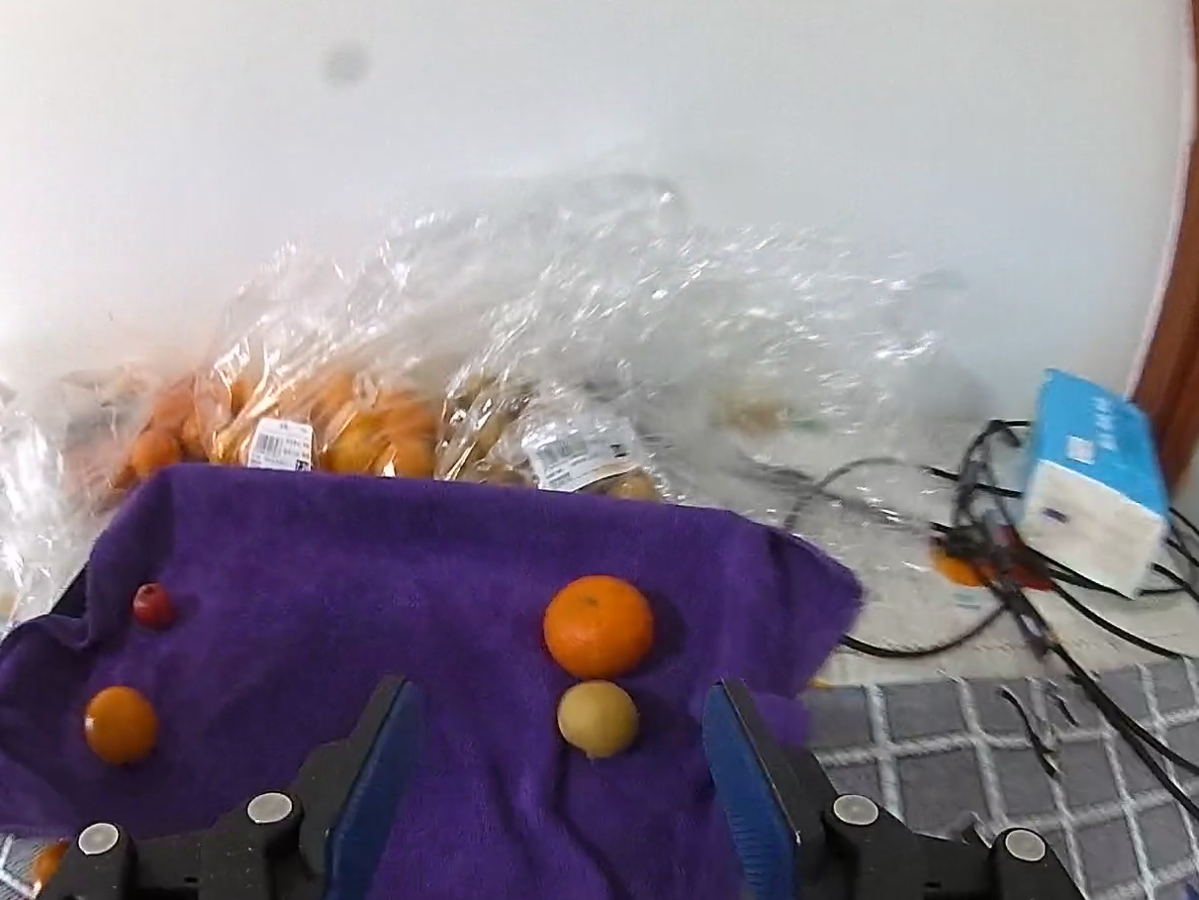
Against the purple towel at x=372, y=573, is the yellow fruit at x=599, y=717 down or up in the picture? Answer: Down
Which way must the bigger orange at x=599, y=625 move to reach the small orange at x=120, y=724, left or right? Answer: Left
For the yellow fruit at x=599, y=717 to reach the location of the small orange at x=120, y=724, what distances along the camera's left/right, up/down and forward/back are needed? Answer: 19.4 cm left, 1.8 cm down, 0.2 cm back
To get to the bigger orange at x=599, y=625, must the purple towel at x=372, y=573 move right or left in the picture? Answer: Right
